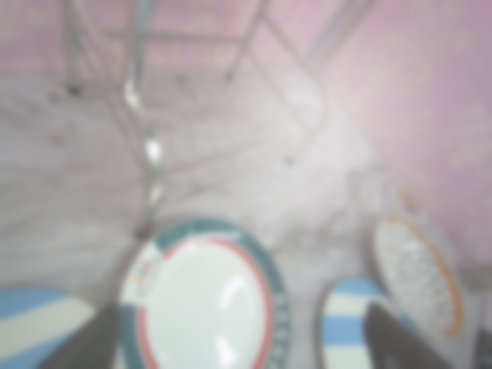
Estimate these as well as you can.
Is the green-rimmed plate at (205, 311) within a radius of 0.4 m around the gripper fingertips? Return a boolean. true
